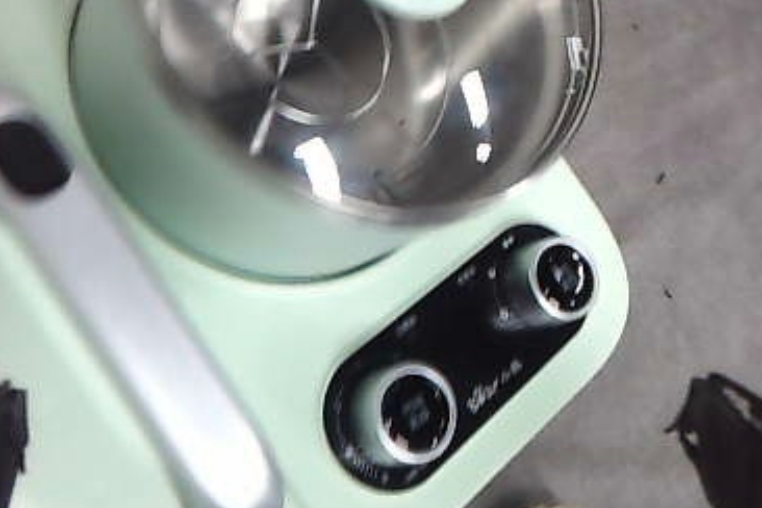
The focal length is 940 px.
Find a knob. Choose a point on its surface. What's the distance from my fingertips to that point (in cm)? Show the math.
Where the fingertips would meet: pixel (366, 409), depth ≈ 12.3 cm
Knob: pixel (407, 409), depth ≈ 31.9 cm
Ahead = object depth - fingertip depth = 31.9 - 12.3 = 19.6 cm
Right of the fingertips ≈ 1.5 cm
Down from the fingertips ≈ 4.7 cm
Distance = √(ahead² + right² + down²) = √(19.6² + 1.5² + 4.7²) = 20.2 cm
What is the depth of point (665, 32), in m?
0.533
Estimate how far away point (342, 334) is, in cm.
33.9
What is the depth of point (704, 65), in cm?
54.0
